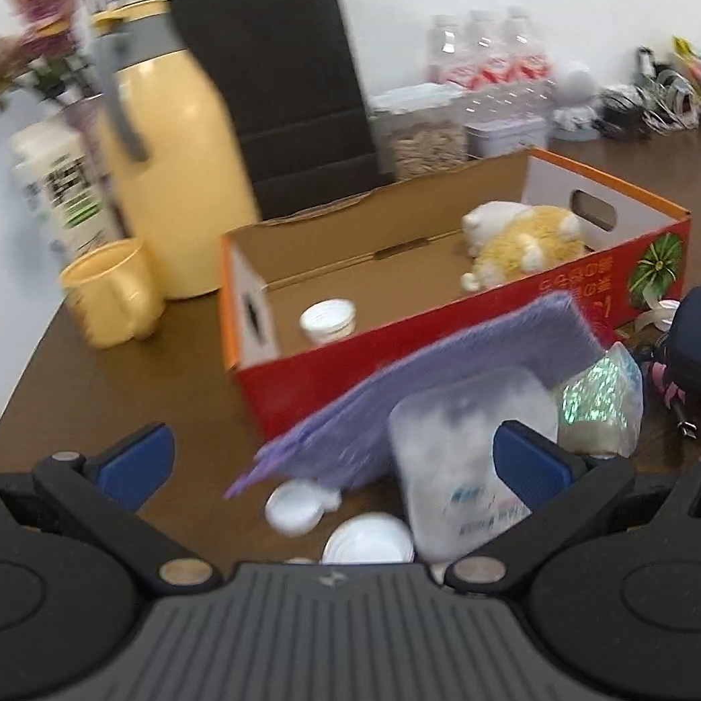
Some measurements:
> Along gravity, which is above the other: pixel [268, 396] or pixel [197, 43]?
pixel [197, 43]
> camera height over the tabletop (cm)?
22.0cm
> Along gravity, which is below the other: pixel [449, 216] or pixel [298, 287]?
pixel [298, 287]
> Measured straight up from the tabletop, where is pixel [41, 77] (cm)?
29.0cm
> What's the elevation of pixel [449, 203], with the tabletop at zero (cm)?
3.6cm
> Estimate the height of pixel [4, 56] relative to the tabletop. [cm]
33.9cm
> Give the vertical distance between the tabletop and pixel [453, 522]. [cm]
4.7cm
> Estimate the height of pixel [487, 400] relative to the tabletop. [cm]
8.3cm
